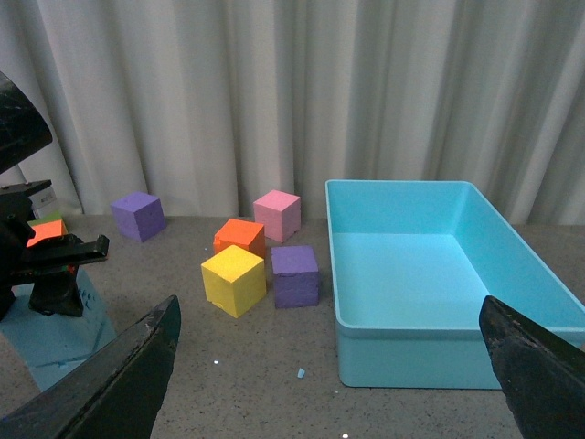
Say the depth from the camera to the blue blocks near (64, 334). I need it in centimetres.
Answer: Around 32.6 centimetres.
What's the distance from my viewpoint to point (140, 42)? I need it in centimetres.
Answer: About 57.6 centimetres from the camera.
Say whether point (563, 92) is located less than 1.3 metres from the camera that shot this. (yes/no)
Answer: Yes.
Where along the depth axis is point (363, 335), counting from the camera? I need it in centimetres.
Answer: That's 32.7 centimetres.
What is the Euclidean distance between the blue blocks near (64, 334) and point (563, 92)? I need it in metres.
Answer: Best guess: 0.755 metres.
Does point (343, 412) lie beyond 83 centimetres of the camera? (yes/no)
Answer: No.
